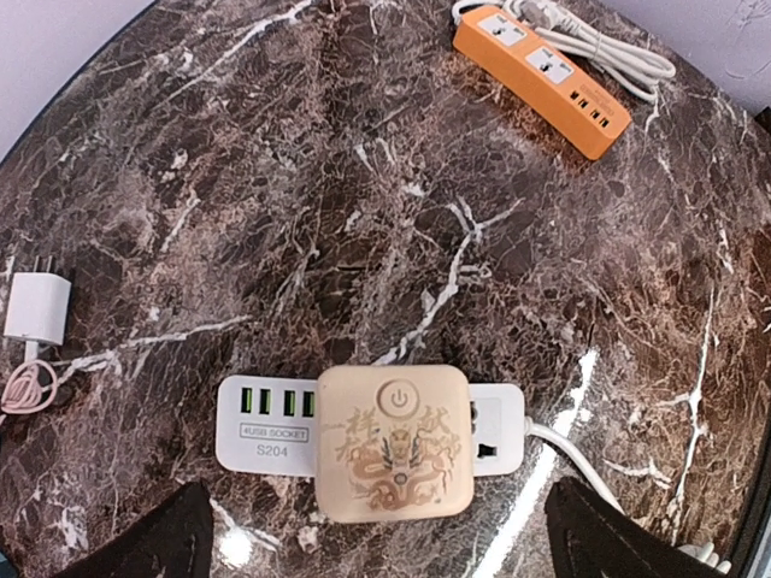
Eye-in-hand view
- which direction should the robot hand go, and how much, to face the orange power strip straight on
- right by 125 mm; up by 128 mm
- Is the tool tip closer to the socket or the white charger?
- the socket
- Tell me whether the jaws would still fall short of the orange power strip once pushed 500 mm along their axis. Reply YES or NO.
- NO
